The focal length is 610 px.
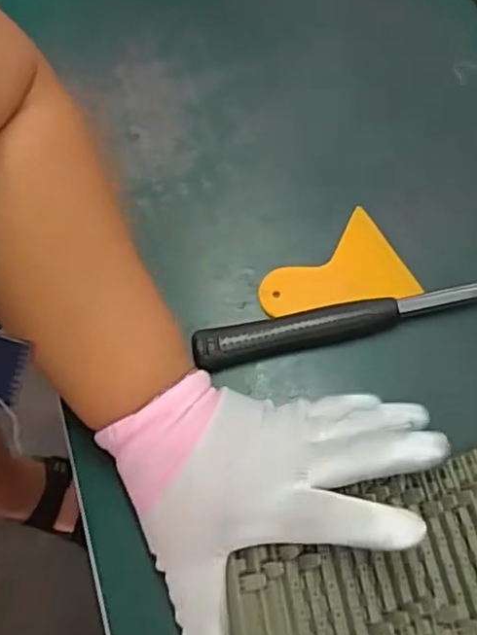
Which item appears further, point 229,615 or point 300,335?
point 300,335

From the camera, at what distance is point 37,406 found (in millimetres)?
1109

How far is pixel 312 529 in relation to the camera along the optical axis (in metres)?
0.30

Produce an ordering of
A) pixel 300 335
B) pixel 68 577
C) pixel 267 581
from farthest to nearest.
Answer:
pixel 68 577
pixel 300 335
pixel 267 581

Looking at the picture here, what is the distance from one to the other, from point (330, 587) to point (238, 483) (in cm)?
6.7

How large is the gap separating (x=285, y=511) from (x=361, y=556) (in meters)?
0.05

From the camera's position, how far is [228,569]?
331 millimetres

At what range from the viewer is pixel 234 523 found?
319 millimetres

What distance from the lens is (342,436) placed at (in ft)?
1.09

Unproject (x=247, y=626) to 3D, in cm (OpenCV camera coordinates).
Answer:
(0.8, 14.3, 32.2)

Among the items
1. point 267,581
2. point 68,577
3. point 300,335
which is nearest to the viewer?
point 267,581

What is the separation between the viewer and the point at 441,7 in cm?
51.7

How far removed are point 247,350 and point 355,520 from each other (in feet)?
0.43

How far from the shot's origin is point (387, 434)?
32.0 cm

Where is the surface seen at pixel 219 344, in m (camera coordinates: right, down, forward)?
(-0.009, 0.014, 0.390)

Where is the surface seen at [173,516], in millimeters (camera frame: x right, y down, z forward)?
(-28, 95, 329)

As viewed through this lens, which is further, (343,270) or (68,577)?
(68,577)

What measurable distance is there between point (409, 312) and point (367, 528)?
14.9 centimetres

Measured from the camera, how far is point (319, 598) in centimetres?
31.8

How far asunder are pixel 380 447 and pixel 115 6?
54.2 centimetres

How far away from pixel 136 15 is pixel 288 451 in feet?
1.66

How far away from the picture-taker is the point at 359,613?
0.31 meters
